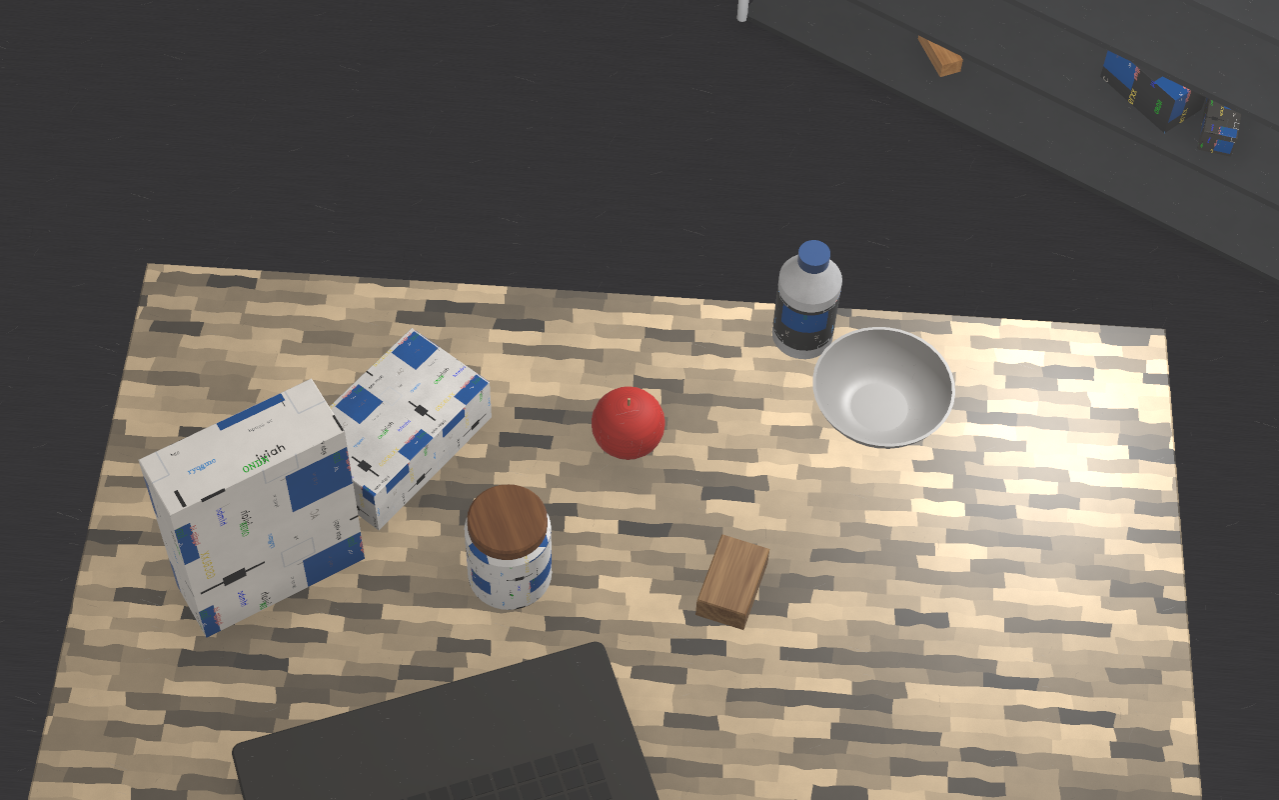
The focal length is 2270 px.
- How far away from the viewer does the jar at 508,547 sit? Tell me briefly.
- It's roughly 1.98 meters from the lens.
- Estimate the distance that separates the box at 256,506 and the bowl at 883,387. Tell me briefly.
- approx 0.64 meters
- How far does the camera sit from the bottle at 806,302? Tell me briefly.
- It's about 2.15 meters away.
- Is the bowl at 883,387 nearer than 0.9 meters to the camera or not? Write 1 for yes and 0 for no.
- 0
